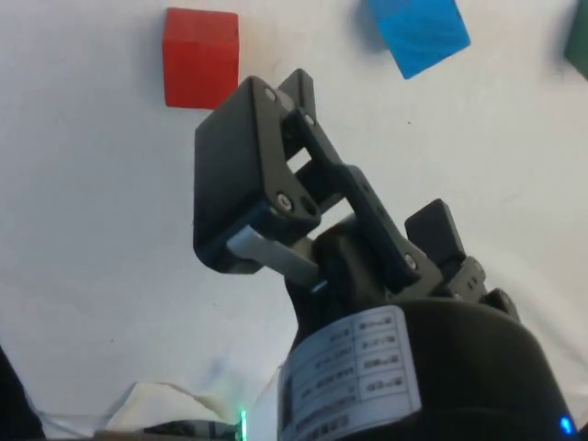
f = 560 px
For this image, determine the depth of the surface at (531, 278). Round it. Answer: 63 centimetres
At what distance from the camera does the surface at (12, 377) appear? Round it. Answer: 69 centimetres
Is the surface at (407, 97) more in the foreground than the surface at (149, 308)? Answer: yes
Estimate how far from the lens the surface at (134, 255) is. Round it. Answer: 56 centimetres
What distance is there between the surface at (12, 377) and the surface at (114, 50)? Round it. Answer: 46 centimetres
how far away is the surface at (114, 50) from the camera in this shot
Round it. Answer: 41 centimetres
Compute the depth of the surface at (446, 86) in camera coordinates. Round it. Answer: 45 centimetres
